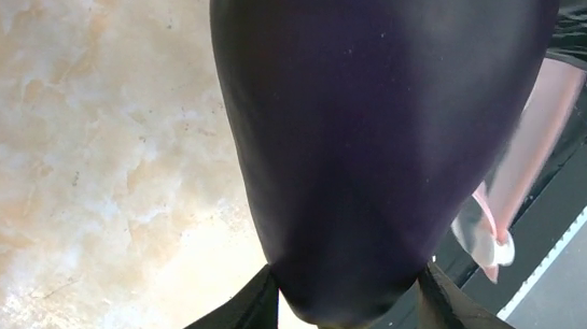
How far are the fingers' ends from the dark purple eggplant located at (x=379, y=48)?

approximately 8.0 cm

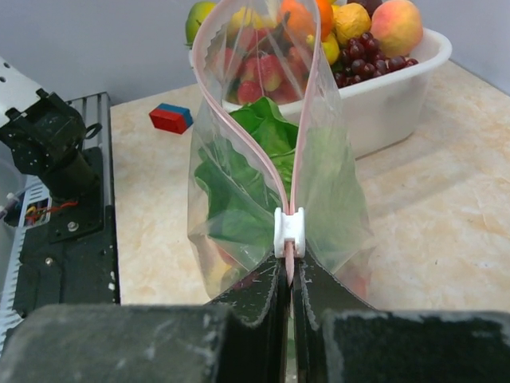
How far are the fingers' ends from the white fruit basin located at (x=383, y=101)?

approximately 35.9 cm

